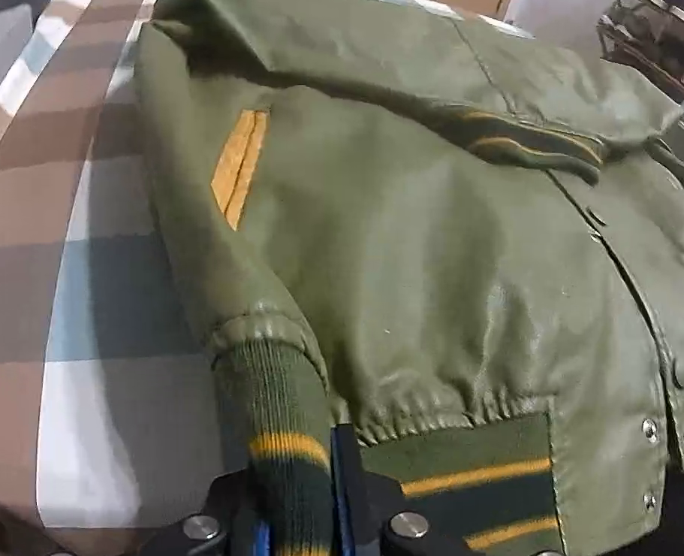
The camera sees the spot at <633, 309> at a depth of 21 cm.
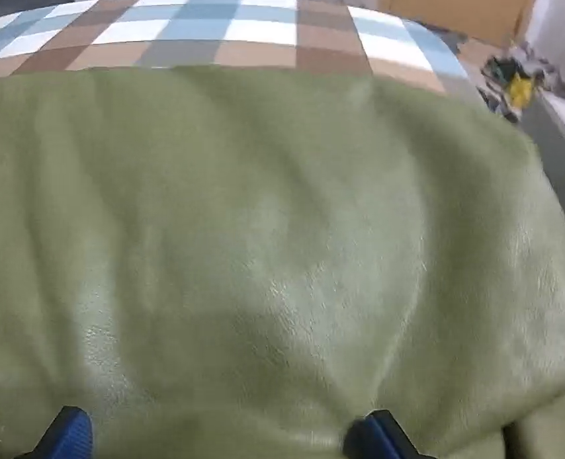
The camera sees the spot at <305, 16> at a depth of 39 cm.
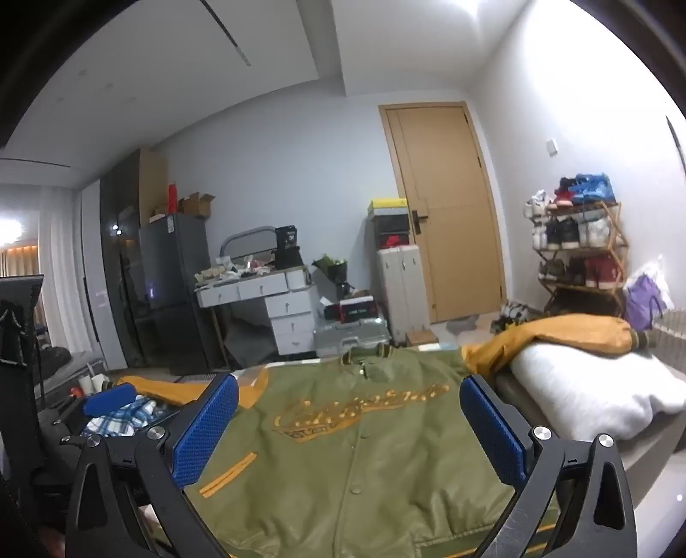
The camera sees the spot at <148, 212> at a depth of 189 cm.
